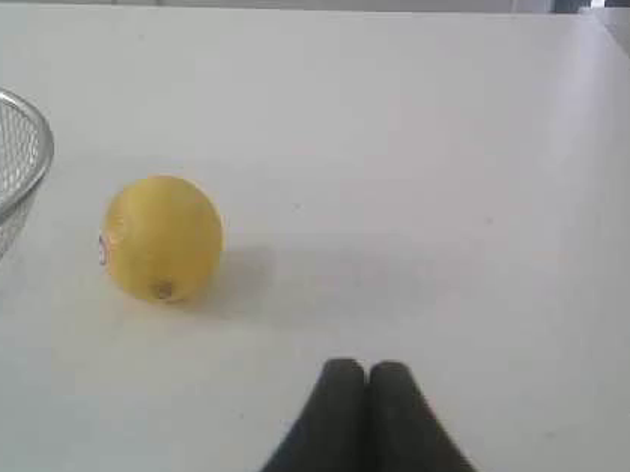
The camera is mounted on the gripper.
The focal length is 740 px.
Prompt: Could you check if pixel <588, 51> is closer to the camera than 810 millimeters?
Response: yes

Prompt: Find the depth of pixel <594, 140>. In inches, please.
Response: around 20.0 inches

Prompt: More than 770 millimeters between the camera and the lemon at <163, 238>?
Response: no

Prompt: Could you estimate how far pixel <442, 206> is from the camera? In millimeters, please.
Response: around 445 millimeters

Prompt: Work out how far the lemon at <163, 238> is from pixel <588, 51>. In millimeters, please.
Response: around 453 millimeters

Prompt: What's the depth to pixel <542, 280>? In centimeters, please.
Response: around 39.1 centimeters

